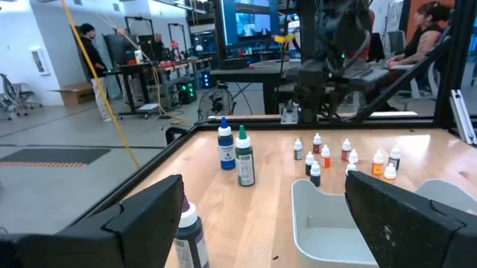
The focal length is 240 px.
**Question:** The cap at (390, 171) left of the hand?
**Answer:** no

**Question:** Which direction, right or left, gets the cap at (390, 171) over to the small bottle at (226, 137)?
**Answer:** left

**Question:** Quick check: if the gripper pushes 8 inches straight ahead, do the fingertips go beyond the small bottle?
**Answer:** no

